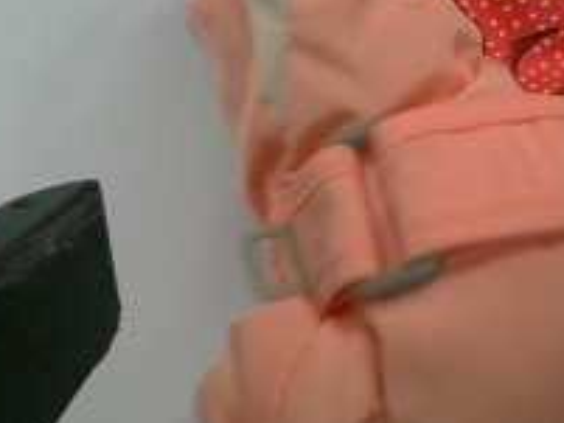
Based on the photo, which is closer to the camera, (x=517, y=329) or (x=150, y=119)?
(x=517, y=329)

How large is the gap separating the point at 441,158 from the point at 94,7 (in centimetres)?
14.5

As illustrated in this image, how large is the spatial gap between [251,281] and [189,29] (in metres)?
0.083

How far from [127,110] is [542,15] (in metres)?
0.122

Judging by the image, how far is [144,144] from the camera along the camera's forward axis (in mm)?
183

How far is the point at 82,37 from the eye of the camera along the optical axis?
0.196 metres

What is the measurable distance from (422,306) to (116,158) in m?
0.120

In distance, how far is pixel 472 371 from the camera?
8.1 cm

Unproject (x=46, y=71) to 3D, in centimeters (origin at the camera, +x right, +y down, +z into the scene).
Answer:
(-6.9, -4.2, 19.2)

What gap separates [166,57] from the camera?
19.3 centimetres

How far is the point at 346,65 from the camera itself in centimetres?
11.0

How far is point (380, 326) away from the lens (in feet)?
0.285

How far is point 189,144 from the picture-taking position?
18.3cm

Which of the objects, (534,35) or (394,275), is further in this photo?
(534,35)

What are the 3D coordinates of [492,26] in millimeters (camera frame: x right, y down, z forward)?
(40, -35, 111)

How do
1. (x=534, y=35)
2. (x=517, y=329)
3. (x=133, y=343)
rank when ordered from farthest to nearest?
1. (x=133, y=343)
2. (x=534, y=35)
3. (x=517, y=329)

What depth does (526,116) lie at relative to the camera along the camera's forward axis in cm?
9.5

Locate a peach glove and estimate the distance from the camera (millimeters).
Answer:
[484,301], 85 millimeters
